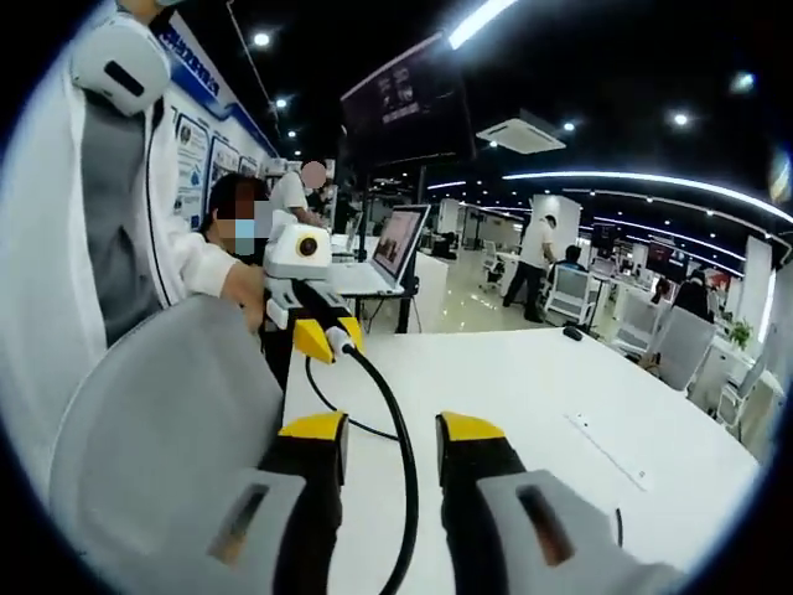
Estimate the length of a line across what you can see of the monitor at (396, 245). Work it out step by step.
Real size ≈ 22.0 cm
Edge pixels: (386, 272), (411, 206)
Apparent size = √((411 − 386)² + (272 − 206)²) = 71 px
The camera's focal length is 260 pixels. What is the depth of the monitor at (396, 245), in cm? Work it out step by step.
Distance from the camera = focal length × real size ÷ apparent size = 260 × 22.0 ÷ 71 = 80.6 cm
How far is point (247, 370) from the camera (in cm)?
37.4
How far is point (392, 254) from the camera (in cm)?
79.8
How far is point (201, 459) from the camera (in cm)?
19.3
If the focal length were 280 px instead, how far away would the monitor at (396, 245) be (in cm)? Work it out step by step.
Distance from the camera = focal length × real size ÷ apparent size = 280 × 22.0 ÷ 71 = 86.8 cm
